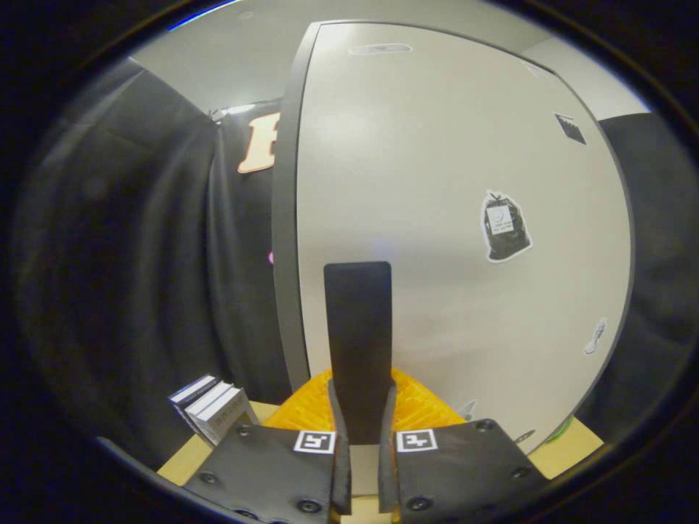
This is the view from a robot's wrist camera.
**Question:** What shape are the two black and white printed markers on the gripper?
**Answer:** They are roughly square.

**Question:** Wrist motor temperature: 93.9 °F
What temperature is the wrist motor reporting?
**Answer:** The wrist motor is reporting 93.9 °F.

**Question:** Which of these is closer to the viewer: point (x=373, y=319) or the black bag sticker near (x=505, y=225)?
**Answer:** Point (x=373, y=319).

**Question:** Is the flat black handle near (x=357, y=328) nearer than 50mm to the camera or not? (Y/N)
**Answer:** N.

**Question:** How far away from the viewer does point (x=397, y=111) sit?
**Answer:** Approx. 132mm.

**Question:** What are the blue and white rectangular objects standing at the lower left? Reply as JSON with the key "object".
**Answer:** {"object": "books"}

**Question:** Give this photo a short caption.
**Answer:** Gripper facing a sticker-dotted panel

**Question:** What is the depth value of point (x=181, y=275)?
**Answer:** Approx. 632mm.

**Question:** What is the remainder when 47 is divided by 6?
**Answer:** The remainder is 5.

